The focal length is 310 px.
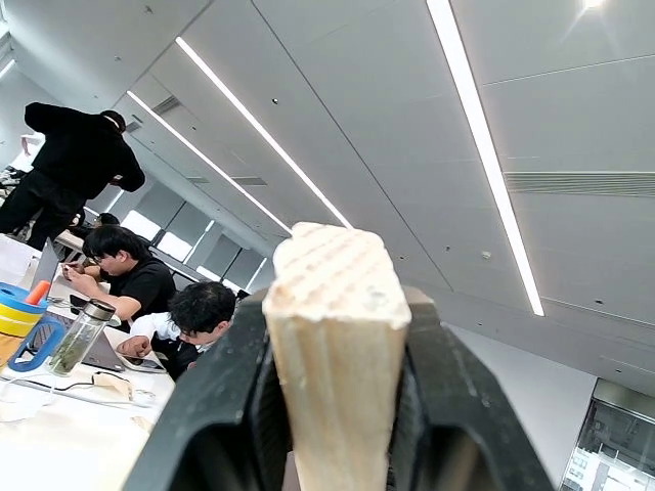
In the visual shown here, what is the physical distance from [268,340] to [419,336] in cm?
2.9

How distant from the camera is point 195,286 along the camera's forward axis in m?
1.062

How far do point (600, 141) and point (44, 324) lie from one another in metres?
2.456

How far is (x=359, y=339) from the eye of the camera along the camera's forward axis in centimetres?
5.6

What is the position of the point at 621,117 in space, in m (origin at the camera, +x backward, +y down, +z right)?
(-1.567, -0.775, 1.468)

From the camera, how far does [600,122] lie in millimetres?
1644

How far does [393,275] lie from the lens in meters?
0.067

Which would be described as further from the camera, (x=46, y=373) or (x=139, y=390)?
(x=139, y=390)

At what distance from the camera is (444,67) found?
1.816 metres

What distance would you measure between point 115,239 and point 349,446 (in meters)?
1.792

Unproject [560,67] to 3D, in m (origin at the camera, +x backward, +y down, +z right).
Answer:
(-1.511, -0.988, 1.106)

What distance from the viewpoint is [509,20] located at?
145.2 centimetres

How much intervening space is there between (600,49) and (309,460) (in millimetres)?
2047

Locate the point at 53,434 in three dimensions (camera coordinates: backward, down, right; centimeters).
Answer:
(-54.0, 29.2, -49.5)

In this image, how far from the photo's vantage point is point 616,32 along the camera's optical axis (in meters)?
1.285

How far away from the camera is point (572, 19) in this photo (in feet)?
4.361

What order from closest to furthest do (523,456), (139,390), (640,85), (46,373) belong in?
1. (523,456)
2. (46,373)
3. (139,390)
4. (640,85)

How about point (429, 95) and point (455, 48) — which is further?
point (429, 95)

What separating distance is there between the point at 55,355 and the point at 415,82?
2.209 metres

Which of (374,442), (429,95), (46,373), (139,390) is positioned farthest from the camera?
(429,95)

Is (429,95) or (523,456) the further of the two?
(429,95)

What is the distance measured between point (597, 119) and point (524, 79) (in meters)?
0.441

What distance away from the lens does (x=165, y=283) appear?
1.550 m
